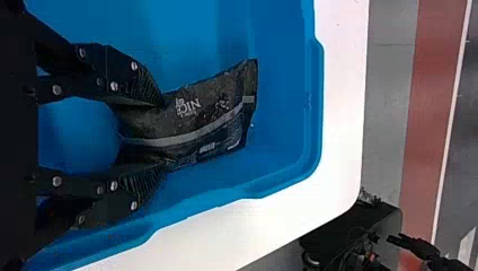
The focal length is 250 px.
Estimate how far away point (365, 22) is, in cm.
36.2
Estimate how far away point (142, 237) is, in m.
0.167
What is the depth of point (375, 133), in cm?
179.6
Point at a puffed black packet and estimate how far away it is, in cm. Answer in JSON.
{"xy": [185, 132], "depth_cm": 20.6}
